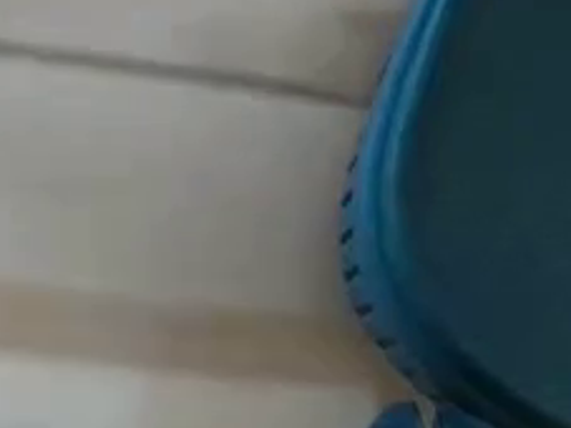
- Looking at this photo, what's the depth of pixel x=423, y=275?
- 4.5 inches
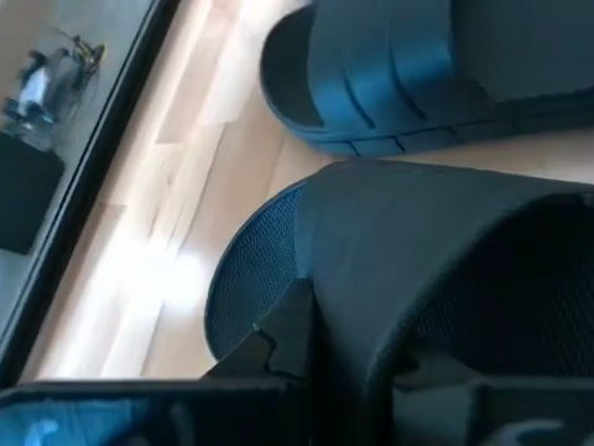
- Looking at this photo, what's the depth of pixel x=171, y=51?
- 15.8 inches
